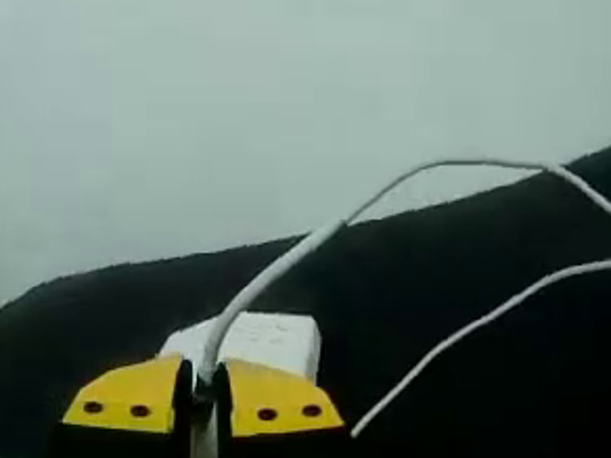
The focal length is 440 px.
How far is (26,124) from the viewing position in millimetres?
496

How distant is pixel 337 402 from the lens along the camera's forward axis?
23.5cm

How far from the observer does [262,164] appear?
486 mm

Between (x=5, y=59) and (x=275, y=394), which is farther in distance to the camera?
(x=5, y=59)

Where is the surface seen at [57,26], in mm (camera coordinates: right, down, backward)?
(-301, -247, -440)

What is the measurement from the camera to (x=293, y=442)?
77 mm

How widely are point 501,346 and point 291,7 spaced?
14.51 inches

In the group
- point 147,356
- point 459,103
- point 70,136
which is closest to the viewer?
point 147,356

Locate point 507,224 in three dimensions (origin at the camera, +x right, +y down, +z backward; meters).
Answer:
(0.179, 0.003, -0.364)

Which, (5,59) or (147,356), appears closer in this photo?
(147,356)

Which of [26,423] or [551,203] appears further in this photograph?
[551,203]

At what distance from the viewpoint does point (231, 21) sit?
427 mm

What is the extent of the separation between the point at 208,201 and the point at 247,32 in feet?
0.66

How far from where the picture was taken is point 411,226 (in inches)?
17.13

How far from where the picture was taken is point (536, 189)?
0.40 metres

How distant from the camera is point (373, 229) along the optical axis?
0.46 metres

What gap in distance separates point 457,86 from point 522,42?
0.09 meters

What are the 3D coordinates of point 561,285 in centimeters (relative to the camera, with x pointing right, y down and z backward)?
(17.1, 4.4, -25.8)

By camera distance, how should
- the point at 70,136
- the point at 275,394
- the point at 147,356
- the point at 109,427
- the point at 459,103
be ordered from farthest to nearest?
the point at 70,136, the point at 459,103, the point at 147,356, the point at 275,394, the point at 109,427

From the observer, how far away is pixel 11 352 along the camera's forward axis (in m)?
0.36

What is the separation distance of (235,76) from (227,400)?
0.41 m

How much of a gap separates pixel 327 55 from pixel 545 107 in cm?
25.0

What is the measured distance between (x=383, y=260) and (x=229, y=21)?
0.29 metres
